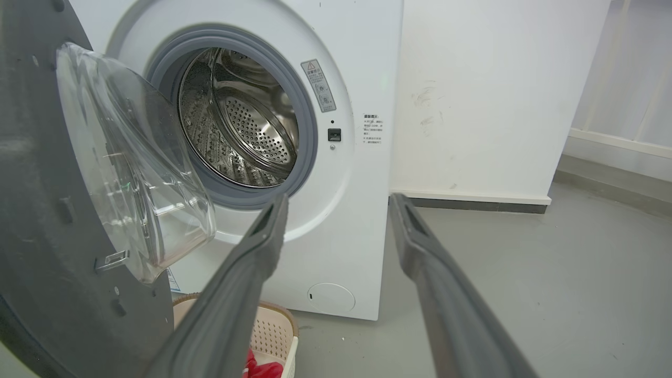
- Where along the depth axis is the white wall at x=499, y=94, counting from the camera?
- I'd estimate 35.5 inches.
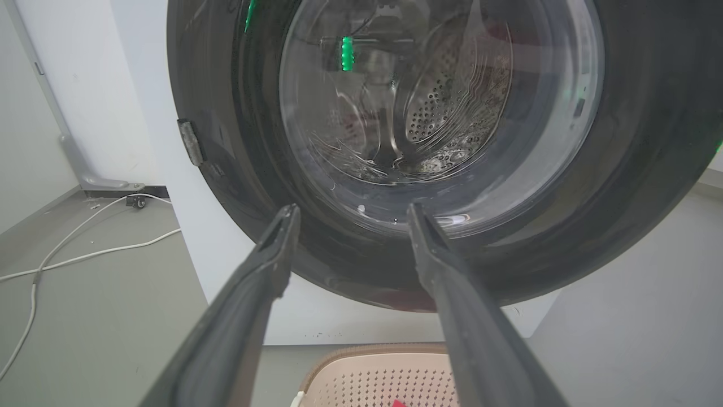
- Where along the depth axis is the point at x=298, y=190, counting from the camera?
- I'd estimate 13.4 inches.
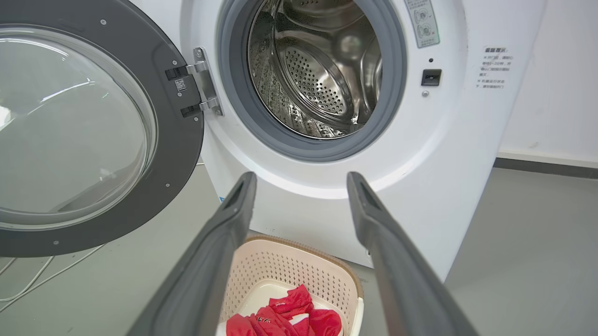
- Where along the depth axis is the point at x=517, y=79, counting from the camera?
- I'd estimate 10.2 inches.
